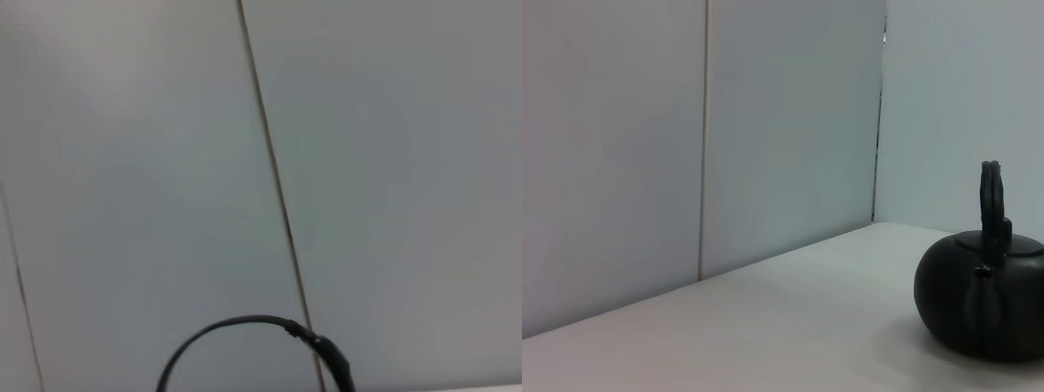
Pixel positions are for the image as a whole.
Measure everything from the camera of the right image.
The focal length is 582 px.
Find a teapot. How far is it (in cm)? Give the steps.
Pixel: (998, 300)
Endpoints: (923, 322), (1039, 242)
Span in pixels = sqrt((1039 - 923)^2 + (322 - 242)^2) = 141 px
Actual span: about 11.4 cm
Distance = focal length * actual span / span in pixels = 582 * 11.4 / 141 = 47.1 cm
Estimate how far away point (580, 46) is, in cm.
48.4
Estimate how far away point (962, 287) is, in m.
0.449
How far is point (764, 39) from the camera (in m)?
0.682
